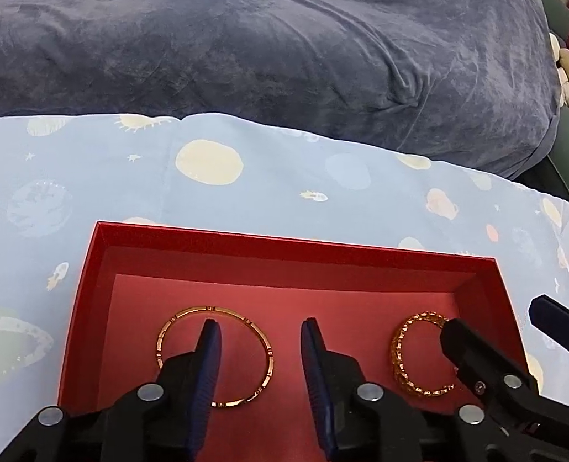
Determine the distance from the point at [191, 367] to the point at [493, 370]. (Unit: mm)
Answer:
105
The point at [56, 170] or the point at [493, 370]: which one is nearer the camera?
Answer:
point at [493, 370]
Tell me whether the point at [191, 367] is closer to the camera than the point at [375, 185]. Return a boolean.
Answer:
True
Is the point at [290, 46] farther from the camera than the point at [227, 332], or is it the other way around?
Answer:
point at [290, 46]
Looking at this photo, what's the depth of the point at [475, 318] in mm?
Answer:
206
